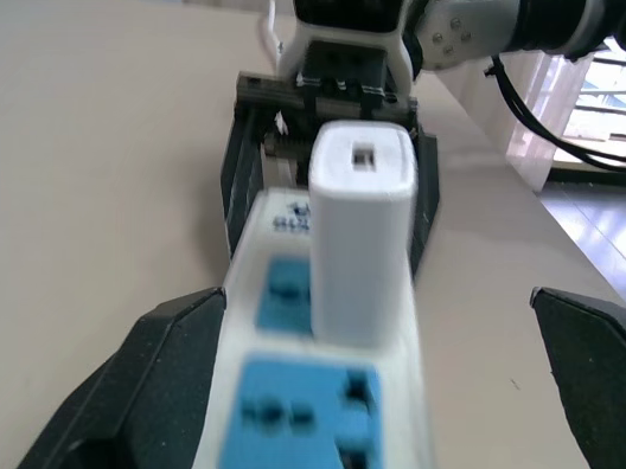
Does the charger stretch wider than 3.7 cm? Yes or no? No.
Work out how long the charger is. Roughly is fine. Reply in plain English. The estimated length of the charger is 6 cm.
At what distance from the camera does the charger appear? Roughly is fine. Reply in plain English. From the viewpoint of this photo, the charger is 11 cm away.
